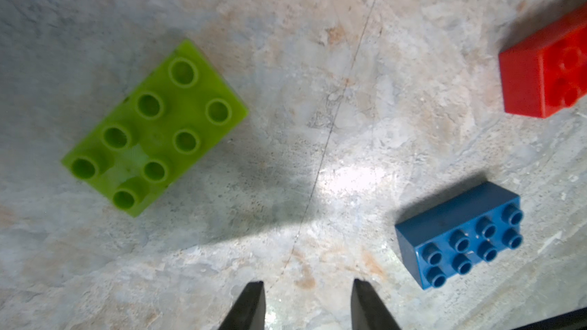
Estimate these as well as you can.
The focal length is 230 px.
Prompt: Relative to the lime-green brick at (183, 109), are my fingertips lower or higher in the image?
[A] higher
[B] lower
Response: B

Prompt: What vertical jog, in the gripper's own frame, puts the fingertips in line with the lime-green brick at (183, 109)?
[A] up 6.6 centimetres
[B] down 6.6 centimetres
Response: A

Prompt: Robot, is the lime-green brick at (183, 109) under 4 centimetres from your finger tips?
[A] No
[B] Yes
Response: A

